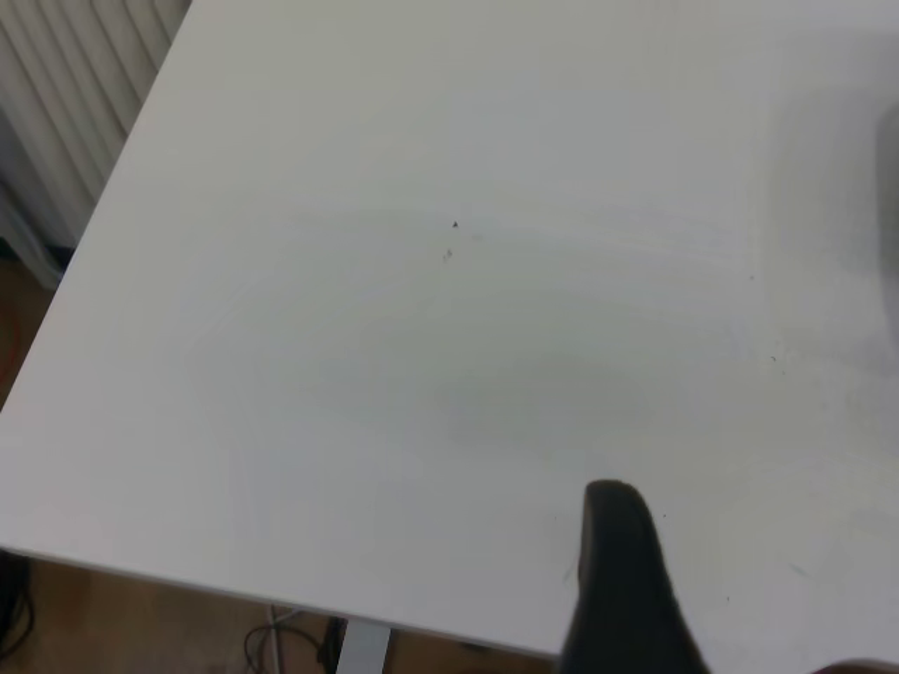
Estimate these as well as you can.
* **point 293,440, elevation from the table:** 0 millimeters.
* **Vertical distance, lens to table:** 412 millimeters.
